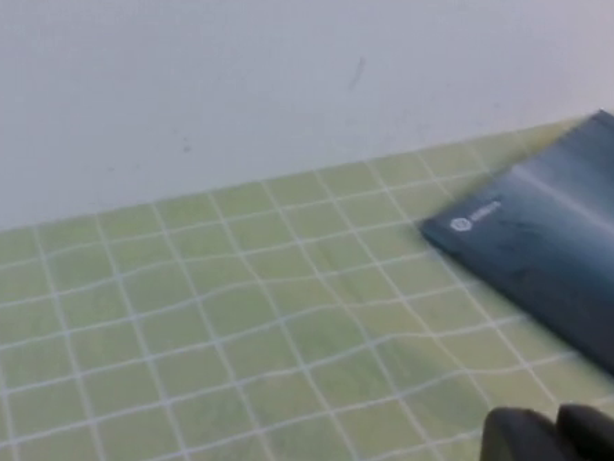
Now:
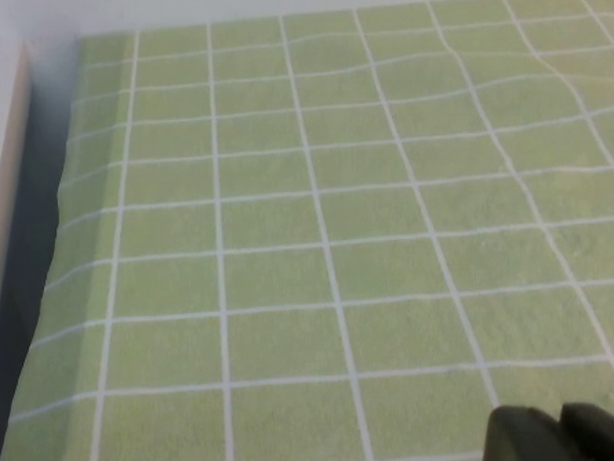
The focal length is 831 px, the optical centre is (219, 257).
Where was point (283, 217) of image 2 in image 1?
[69, 451]
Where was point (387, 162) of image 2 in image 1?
[143, 381]
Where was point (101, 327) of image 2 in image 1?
out of view
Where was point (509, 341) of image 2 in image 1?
out of view
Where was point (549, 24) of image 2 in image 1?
[248, 222]
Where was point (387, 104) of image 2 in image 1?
[135, 318]
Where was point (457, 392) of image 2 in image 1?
out of view
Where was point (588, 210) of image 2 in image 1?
[288, 411]
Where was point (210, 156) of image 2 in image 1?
out of view
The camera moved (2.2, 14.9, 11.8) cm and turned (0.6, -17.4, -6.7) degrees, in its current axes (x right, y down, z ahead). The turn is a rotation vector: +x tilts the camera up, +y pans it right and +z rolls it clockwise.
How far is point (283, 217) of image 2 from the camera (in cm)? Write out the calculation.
In image 1: (69, 451)
Lens distortion: small
Without the rotation = (69, 451) rotated by (-0.6, 17.4, 6.7) degrees = (301, 454)
Disparity in y = 454 - 217 = 237 px
Pixels from centre = 454 - 257 = 197 px
Depth = (focal length * move down - pixels from centre * move ahead) / disparity = (831 * 14.9 - 197 * 11.8) / 237 = (12381.9 - 2324.6) / 237 = 10057.3 / 237 = 42.4 cm
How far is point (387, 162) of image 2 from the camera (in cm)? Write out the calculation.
In image 1: (143, 381)
Lens distortion: small
Without the rotation = (143, 381) rotated by (-0.6, 17.4, 6.7) degrees = (383, 397)
Disparity in y = 397 - 162 = 235 px
Pixels from centre = 397 - 257 = 140 px
Depth = (focal length * move down - pixels from centre * move ahead) / disparity = (831 * 14.9 - 140 * 11.8) / 235 = (12381.9 - 1652) / 235 = 10729.9 / 235 = 45.7 cm
